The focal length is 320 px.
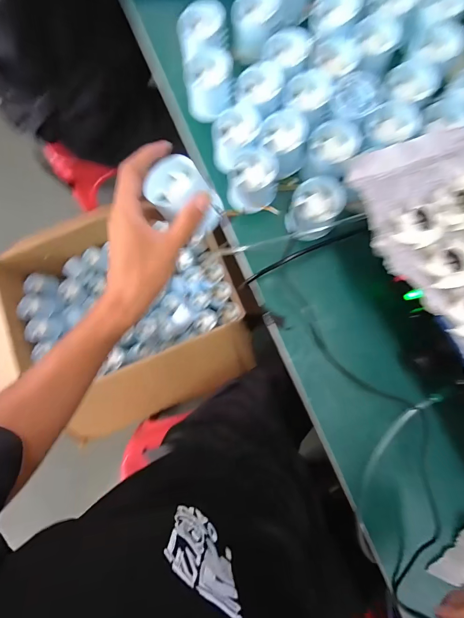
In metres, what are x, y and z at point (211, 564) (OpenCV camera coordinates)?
(-0.014, 0.169, 0.210)

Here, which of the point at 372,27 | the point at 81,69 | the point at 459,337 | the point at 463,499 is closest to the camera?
the point at 459,337

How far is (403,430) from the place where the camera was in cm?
34.3

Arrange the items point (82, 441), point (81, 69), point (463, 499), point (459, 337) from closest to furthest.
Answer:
1. point (459, 337)
2. point (463, 499)
3. point (81, 69)
4. point (82, 441)

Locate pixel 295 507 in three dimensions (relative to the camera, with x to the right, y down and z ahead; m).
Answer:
(0.088, 0.276, 0.442)

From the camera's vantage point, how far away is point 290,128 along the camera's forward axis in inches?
14.73

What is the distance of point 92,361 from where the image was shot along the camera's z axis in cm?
27.8

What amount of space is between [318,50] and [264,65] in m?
0.06

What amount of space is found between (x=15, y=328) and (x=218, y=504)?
0.60m

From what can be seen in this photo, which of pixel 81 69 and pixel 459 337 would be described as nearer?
pixel 459 337

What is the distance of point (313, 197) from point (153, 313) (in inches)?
23.48

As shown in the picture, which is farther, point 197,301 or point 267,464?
point 197,301

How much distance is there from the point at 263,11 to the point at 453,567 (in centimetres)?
67.8

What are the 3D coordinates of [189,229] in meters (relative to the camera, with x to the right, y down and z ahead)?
(-0.037, -0.069, 0.277)

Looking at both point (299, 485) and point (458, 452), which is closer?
point (458, 452)

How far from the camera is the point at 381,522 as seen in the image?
0.35 m

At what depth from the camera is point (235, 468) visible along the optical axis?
0.45m

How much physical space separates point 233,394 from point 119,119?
555 millimetres

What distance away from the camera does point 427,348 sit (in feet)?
1.13

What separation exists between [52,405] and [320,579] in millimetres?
401

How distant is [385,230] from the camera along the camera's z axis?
0.30 meters

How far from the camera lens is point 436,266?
0.28 m

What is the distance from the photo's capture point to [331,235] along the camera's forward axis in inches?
15.05
